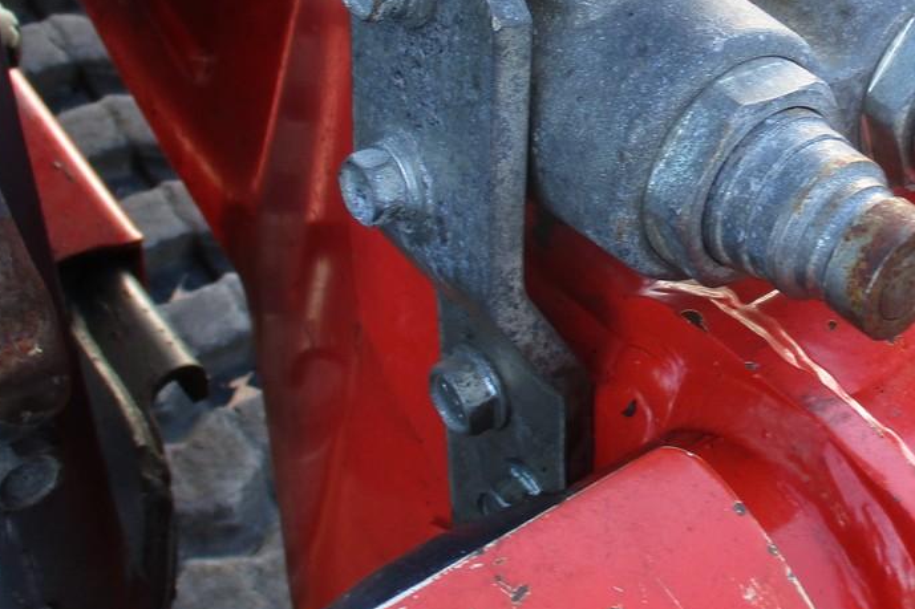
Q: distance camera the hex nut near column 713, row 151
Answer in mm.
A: 556 mm, roughly.
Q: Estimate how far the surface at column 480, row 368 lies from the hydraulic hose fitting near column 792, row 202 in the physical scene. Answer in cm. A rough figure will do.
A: roughly 12 cm
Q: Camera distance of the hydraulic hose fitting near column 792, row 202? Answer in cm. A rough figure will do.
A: It's about 55 cm away.
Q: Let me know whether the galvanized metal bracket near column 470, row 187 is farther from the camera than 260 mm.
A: Yes.
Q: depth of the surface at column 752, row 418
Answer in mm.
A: 582 mm from the camera.
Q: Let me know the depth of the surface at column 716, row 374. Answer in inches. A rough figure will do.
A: Maybe 23 in.
